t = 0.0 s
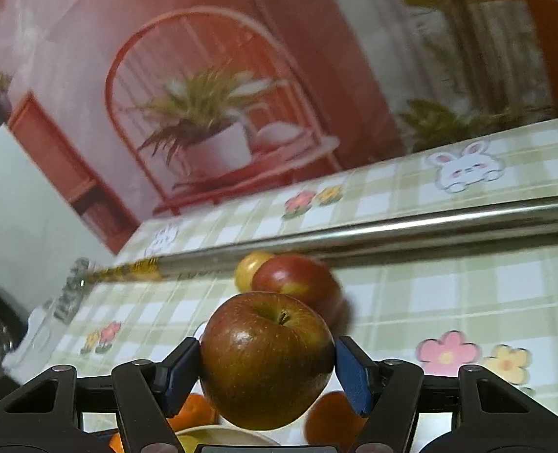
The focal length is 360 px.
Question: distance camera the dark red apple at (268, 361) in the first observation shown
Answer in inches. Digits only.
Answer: 4.5

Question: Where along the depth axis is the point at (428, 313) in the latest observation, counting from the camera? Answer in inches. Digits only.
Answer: 9.6

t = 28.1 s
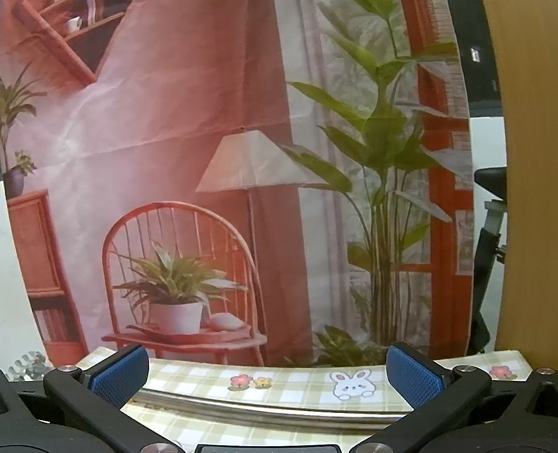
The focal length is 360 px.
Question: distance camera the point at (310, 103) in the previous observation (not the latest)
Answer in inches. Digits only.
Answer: 24.7

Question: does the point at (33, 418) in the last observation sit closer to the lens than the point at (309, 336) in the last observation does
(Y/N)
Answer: Y

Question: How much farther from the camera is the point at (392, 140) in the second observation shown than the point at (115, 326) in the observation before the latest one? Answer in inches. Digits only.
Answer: 11.1

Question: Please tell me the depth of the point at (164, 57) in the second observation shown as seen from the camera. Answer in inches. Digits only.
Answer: 30.6

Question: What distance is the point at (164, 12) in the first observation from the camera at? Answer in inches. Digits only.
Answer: 21.6

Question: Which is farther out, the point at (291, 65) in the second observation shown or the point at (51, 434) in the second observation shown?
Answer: point at (291, 65) in the second observation shown

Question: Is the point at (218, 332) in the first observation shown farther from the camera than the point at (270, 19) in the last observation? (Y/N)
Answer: N

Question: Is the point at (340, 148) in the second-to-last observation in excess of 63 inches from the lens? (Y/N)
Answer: N

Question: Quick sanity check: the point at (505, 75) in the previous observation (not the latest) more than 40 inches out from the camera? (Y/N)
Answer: N

